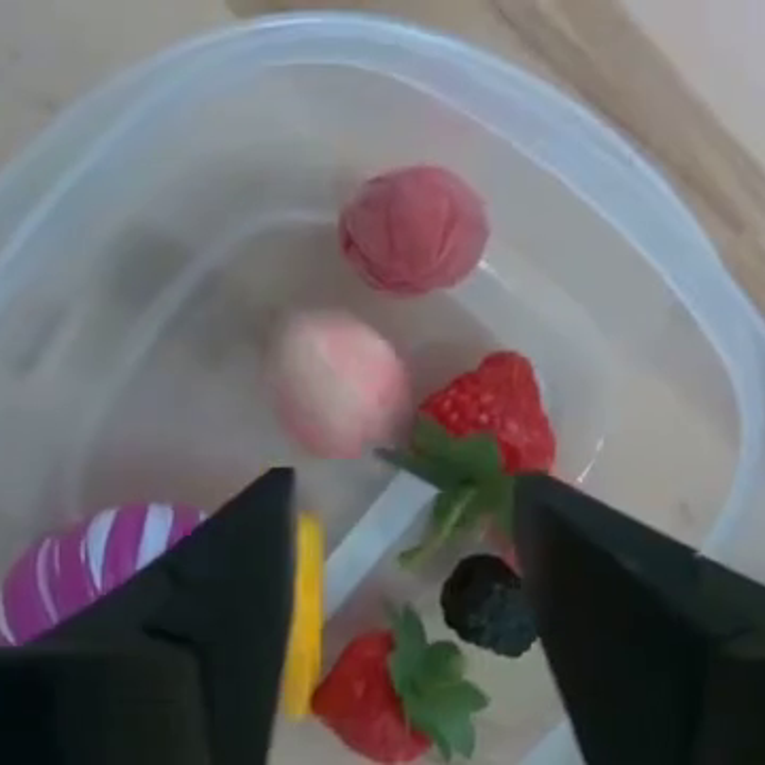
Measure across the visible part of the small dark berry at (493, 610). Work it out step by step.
Real size: about 2.9 cm
Edges: (452, 569), (530, 647)
Size in the image = sqrt((530 - 452)^2 + (647 - 569)^2) = 110 px
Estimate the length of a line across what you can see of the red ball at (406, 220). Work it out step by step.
Real size: about 2.9 cm
Edges: (368, 182), (464, 278)
Size in the image = sqrt((464 - 368)^2 + (278 - 182)^2) = 136 px
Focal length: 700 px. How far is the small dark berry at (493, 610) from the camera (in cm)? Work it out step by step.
Distance from the camera = focal length * real size / size in the image = 700 * 2.9 / 110 = 18.5 cm
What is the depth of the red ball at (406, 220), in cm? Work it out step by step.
Distance from the camera = focal length * real size / size in the image = 700 * 2.9 / 136 = 14.9 cm
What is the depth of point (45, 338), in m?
0.153
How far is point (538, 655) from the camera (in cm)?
22.2
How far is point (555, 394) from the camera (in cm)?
19.0
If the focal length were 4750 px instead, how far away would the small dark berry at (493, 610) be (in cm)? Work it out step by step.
Distance from the camera = focal length * real size / size in the image = 4750 * 2.9 / 110 = 125.2 cm
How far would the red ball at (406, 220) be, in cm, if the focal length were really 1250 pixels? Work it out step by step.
Distance from the camera = focal length * real size / size in the image = 1250 * 2.9 / 136 = 26.7 cm
